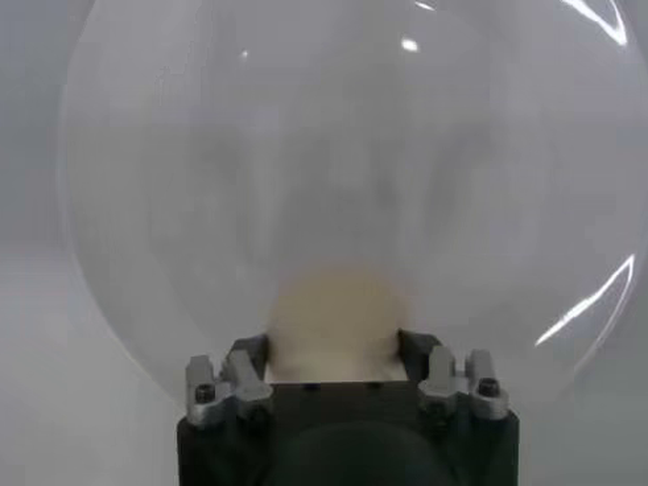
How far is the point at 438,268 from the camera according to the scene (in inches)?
9.85

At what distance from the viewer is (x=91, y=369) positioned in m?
0.243

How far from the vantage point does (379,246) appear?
0.816ft

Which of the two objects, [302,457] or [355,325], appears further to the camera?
[355,325]

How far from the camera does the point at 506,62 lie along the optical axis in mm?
250

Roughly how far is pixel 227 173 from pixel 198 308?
0.077 meters

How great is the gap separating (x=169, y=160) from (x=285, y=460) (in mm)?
171

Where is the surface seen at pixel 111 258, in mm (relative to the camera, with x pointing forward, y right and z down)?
(233, -114, 8)

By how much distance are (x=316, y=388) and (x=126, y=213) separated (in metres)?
0.141

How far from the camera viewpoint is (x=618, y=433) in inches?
10.27

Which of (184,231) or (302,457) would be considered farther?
(184,231)

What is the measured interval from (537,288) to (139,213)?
0.749 ft

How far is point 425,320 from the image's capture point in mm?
249

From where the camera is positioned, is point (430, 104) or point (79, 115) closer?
point (79, 115)

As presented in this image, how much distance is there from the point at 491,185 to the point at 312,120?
11.0 centimetres

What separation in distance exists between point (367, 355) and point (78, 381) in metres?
0.164

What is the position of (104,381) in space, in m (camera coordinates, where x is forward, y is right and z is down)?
(0.244, -0.124, 0.078)

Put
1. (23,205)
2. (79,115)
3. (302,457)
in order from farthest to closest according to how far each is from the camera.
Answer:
(23,205) → (79,115) → (302,457)

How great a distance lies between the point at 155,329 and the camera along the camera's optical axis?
237mm

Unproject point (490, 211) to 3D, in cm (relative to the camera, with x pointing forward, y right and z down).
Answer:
(25.1, 9.6, -1.8)

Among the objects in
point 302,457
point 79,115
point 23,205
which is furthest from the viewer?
point 23,205

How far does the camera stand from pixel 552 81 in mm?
249

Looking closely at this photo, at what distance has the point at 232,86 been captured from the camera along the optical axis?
24.2cm
